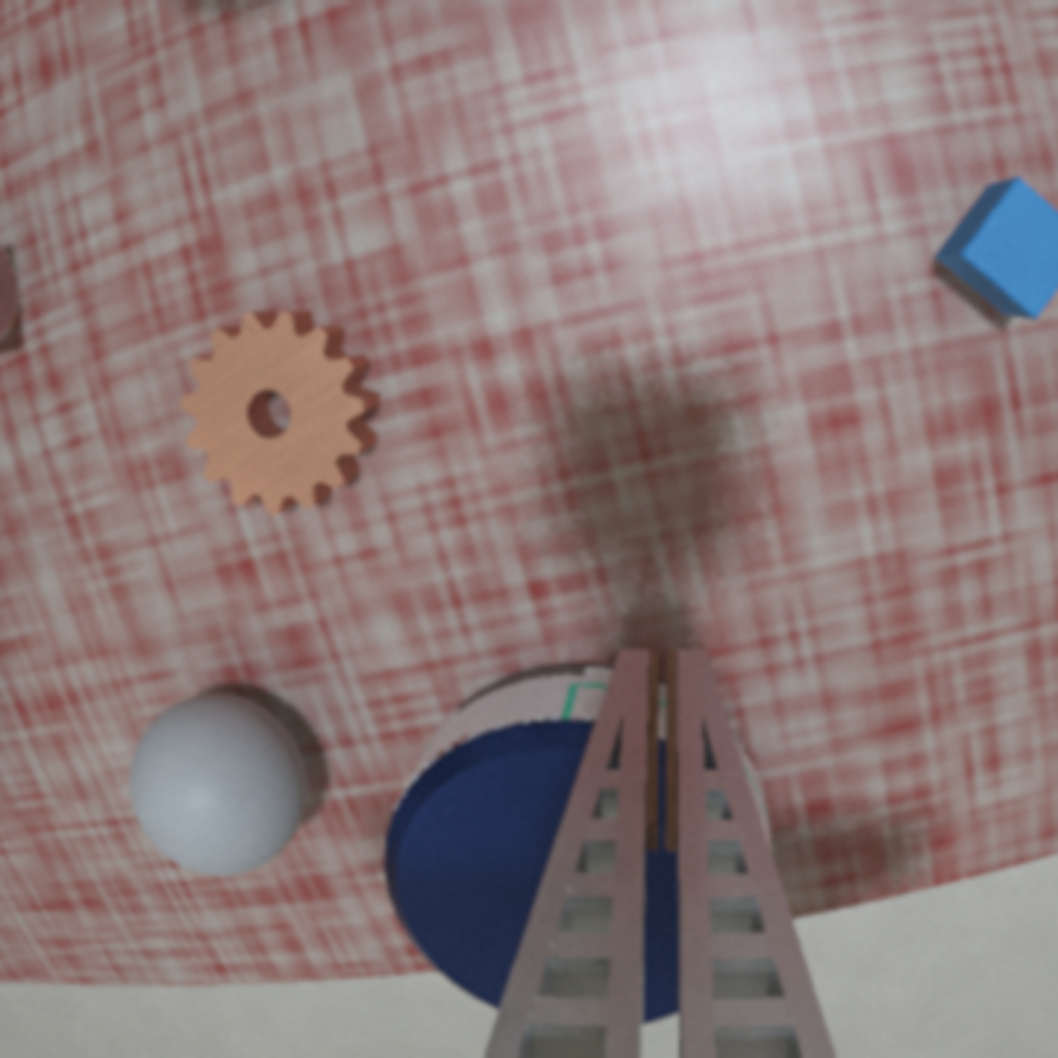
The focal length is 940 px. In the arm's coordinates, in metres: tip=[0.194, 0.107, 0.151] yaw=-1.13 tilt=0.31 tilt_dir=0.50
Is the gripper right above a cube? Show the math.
Cube: pixel (1015, 248)
Where the gripper would land: (669, 545)
Offset right in the image ≈ 0.066 m
Offset up in the image ≈ 0.064 m
Image right, in the arm's axes = (cos(yaw), sin(yaw)) = (cos(-1.13), sin(-1.13)) = (0.427, -0.904)
Image up, in the arm's axes = (-sin(yaw), cos(yaw)) = (0.904, 0.427)
Move = offset right × image right + offset up × image up = 0.066 × (0.427, -0.904) + 0.064 × (0.904, 0.427) = (0.086, -0.032) m
Target = tip + move = (0.194, 0.107) + (0.086, -0.032) = (0.280, 0.075) m
Length of the move = √(0.086² + (-0.032)²) = 0.092 m
Lined up (within 0.02 m)? 0.092 ≥ 0.02, so no
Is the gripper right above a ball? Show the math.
Ball: pixel (218, 786)
Where the gripper would land: (669, 545)
Offset right in the image ≈ -0.093 m
Offset up in the image ≈ -0.043 m
Image right, in the arm's axes = (cos(yaw), sin(yaw)) = (cos(-1.13), sin(-1.13)) = (0.427, -0.904)
Image up, in the arm's axes = (-sin(yaw), cos(yaw)) = (0.904, 0.427)
Move = offset right × image right + offset up × image up = -0.093 × (0.427, -0.904) + (-0.043) × (0.904, 0.427) = (-0.079, 0.066) m
Target = tip + move = (0.194, 0.107) + (-0.079, 0.066) = (0.115, 0.173) m
Length of the move = √((-0.079)² + 0.066²) = 0.103 m
Lined up (within 0.02 m)? 0.103 ≥ 0.02, so no
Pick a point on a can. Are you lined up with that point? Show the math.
Can: pixel (506, 830)
Where the gripper would land: (669, 545)
Offset right in the image ≈ -0.032 m
Offset up in the image ≈ -0.050 m
Image right, in the arm's axes = (cos(yaw), sin(yaw)) = (cos(-1.13), sin(-1.13)) = (0.427, -0.904)
Image up, in the arm's axes = (-sin(yaw), cos(yaw)) = (0.904, 0.427)
Move = offset right × image right + offset up × image up = -0.032 × (0.427, -0.904) + (-0.050) × (0.904, 0.427) = (-0.059, 0.008) m
Target = tip + move = (0.194, 0.107) + (-0.059, 0.008) = (0.135, 0.115) m
Length of the move = √((-0.059)² + 0.008²) = 0.060 m
Lined up (within 0.02 m)? 0.060 ≥ 0.02, so no
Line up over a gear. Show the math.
Gear: pixel (248, 415)
Where the gripper would land: (669, 545)
Offset right in the image ≈ -0.088 m
Offset up in the image ≈ 0.031 m
Image right, in the arm's axes = (cos(yaw), sin(yaw)) = (cos(-1.13), sin(-1.13)) = (0.427, -0.904)
Image up, in the arm's axes = (-sin(yaw), cos(yaw)) = (0.904, 0.427)
Move = offset right × image right + offset up × image up = -0.088 × (0.427, -0.904) + 0.031 × (0.904, 0.427) = (-0.010, 0.093) m
Target = tip + move = (0.194, 0.107) + (-0.010, 0.093) = (0.184, 0.200) m
Length of the move = √((-0.010)² + 0.093²) = 0.094 m
Lined up before the move (within 0.02 m)? 0.094 ≥ 0.02, so no
